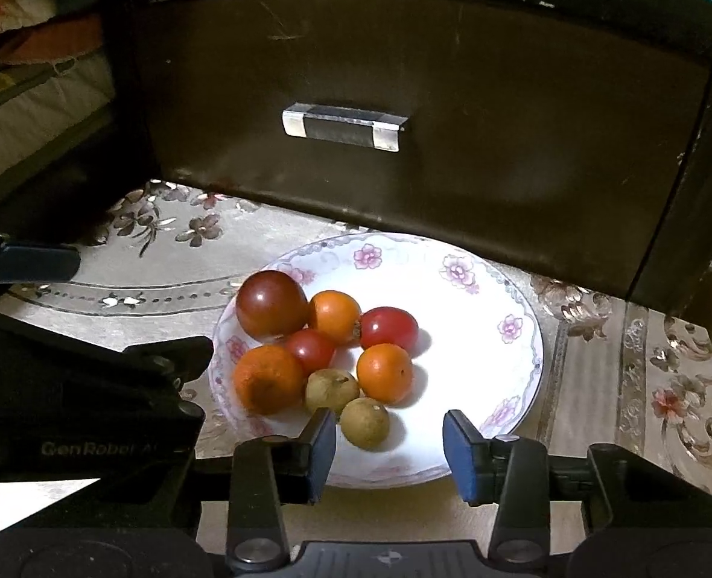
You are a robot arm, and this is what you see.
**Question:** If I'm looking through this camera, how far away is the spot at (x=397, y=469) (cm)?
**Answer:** The depth is 19.0 cm.

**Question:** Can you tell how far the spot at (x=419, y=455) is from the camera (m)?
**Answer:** The spot at (x=419, y=455) sits about 0.203 m away.

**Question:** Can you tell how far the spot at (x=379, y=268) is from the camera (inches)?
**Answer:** Estimated at 11.9 in.

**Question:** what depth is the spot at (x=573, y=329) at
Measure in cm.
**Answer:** The depth is 27.1 cm.

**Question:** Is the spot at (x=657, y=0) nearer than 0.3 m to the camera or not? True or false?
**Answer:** True.

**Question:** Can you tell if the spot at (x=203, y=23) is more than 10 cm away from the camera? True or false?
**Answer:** True.

